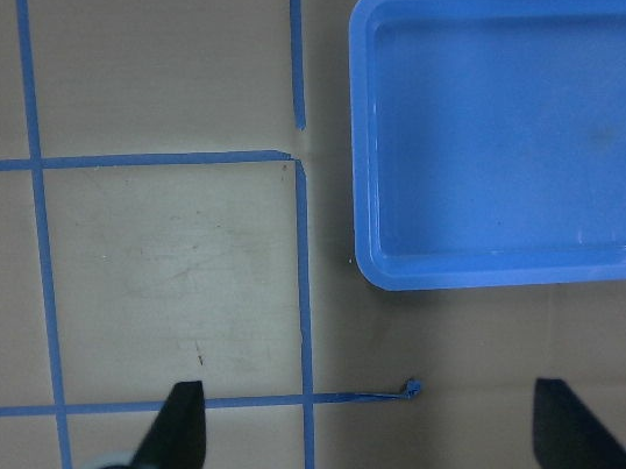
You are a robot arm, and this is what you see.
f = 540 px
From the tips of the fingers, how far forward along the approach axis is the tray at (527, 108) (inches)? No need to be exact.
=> 13
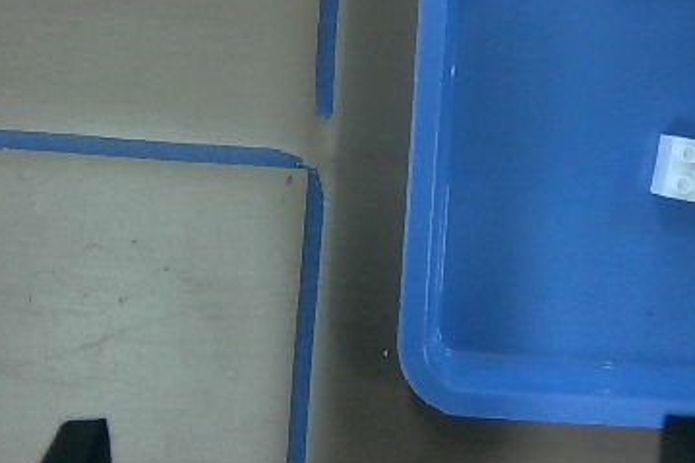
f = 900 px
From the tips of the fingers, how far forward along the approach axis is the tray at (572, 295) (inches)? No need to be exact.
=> 13
